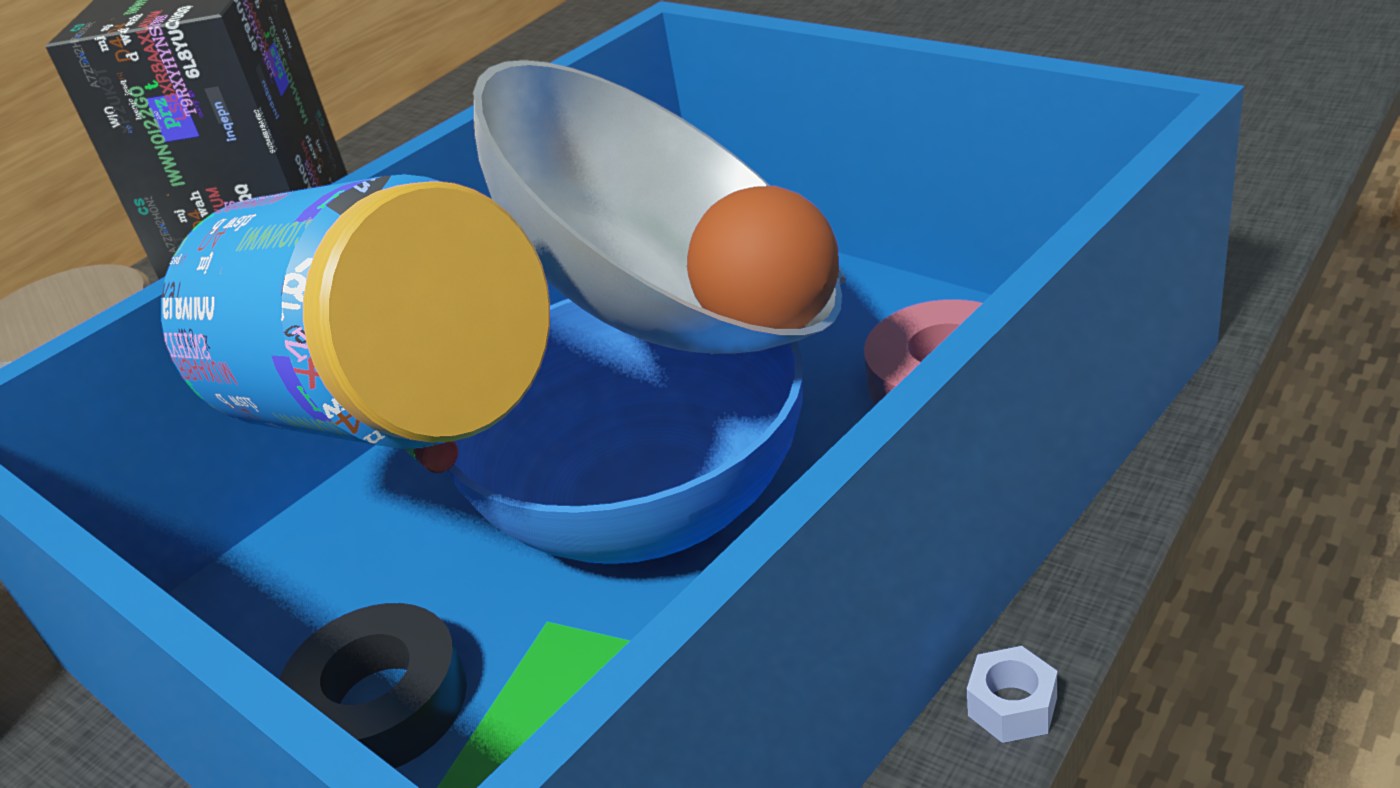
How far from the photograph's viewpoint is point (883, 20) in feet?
2.953

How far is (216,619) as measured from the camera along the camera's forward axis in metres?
0.503

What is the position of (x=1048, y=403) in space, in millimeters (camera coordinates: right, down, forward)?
(116, 3, 420)

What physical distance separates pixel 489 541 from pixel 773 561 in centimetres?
22.5

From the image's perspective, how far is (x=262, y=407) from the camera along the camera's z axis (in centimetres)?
41.9

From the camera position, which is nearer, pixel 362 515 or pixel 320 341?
pixel 320 341

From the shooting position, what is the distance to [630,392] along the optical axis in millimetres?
553

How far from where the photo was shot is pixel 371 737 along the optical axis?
41.7cm

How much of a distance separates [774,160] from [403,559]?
27.8 cm

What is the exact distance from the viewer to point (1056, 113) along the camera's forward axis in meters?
0.520

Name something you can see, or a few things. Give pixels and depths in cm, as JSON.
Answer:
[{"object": "ball", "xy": [763, 258], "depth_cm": 44.2}, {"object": "bowl", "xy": [631, 443], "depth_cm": 54.3}]

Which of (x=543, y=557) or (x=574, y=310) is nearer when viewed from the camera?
(x=543, y=557)

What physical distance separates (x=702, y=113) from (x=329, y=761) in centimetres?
44.9

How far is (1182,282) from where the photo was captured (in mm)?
486

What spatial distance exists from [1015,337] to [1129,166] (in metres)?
0.098

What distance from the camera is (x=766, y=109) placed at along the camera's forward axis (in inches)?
24.72

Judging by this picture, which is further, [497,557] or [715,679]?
[497,557]

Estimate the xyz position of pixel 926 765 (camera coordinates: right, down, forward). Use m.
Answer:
(0.072, 0.118, 0.399)
